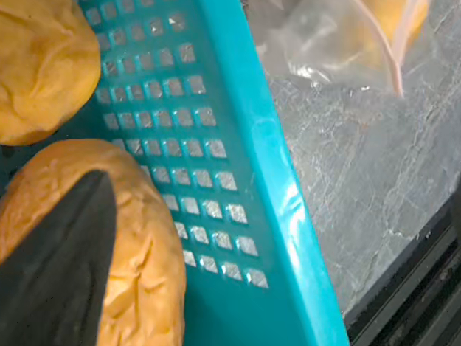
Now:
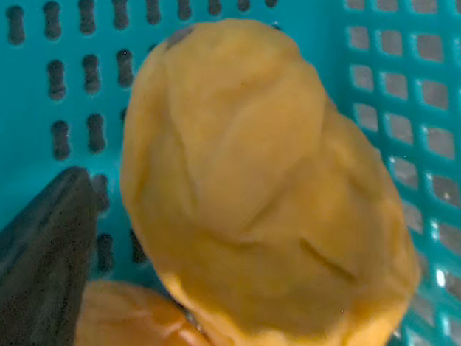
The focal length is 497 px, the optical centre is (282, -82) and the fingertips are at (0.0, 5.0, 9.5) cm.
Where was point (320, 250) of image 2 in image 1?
out of view
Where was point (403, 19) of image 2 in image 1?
out of view
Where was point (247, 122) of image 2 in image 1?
out of view
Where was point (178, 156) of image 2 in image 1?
out of view
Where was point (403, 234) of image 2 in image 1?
[66, 3]
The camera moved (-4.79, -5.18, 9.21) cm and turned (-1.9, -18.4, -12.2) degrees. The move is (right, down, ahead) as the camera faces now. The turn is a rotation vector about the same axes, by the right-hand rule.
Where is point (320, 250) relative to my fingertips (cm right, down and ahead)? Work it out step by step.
In image 1: out of view, so can't triangulate
Depth ~ 9.7 cm
Right of the camera ~ 0.7 cm
Down from the camera ~ 6.1 cm
From the fingertips = (right, down, depth) - fingertips = (0.7, 6.1, 9.7) - (0.0, 5.0, 9.5) = (0.7, 1.1, 0.2) cm
Between the fingers? maybe
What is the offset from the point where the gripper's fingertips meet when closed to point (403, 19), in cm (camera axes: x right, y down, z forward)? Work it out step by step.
In image 1: out of view, so can't triangulate
Depth ~ 13.0 cm
Right of the camera = (x - centre x) * depth / focal length = (403 - 282) * 13.0 / 497 = 3.2 cm
Down from the camera = (y - centre y) * depth / focal length = (19 - (-82)) * 13.0 / 497 = 2.6 cm
From the fingertips = (right, down, depth) - fingertips = (3.2, 2.6, 13.0) - (0.0, 5.0, 9.5) = (3.2, -2.4, 3.5) cm
Between the fingers? no
